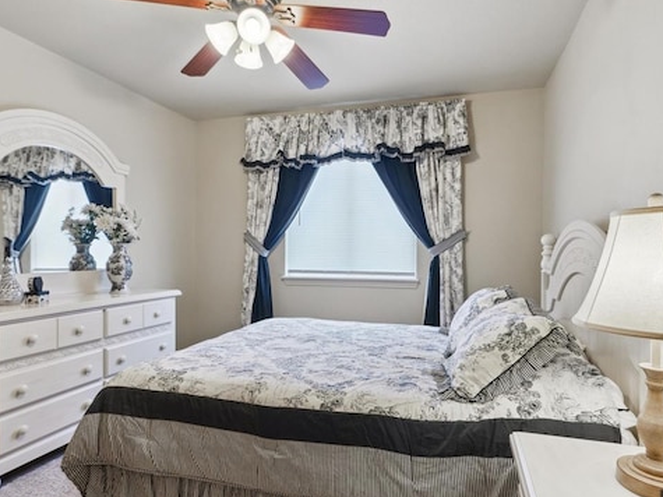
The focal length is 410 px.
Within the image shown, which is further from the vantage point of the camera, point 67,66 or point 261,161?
point 261,161

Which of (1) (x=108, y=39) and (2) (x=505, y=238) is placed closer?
(1) (x=108, y=39)

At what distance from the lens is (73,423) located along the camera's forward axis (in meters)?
2.44

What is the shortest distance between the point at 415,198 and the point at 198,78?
199 centimetres

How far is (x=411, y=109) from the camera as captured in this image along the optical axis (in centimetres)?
348

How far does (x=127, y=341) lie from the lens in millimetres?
2830

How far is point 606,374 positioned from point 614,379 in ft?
0.34

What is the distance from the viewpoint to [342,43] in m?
2.61

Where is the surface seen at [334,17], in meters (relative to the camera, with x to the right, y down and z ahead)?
(0.01, -1.03, 1.84)

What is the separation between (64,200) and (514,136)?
11.3ft

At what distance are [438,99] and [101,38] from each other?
8.28 ft

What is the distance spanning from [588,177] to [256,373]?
1919 mm

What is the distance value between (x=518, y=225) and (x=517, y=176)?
40 centimetres

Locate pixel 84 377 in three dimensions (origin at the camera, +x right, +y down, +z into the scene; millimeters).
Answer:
(-1503, 787, 2488)

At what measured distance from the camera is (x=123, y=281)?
3055mm

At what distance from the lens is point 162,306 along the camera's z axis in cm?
313

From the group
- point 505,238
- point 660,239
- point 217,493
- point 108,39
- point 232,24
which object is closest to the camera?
point 660,239

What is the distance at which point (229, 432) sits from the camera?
61.0 inches

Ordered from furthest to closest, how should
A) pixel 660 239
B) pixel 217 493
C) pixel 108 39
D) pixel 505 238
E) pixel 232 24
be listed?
pixel 505 238, pixel 108 39, pixel 232 24, pixel 217 493, pixel 660 239

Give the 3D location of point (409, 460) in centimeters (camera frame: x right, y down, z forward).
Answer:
(27, 72, 138)

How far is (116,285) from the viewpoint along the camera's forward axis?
3.04 meters

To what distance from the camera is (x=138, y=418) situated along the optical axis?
5.43 ft

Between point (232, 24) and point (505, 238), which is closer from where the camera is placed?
point (232, 24)
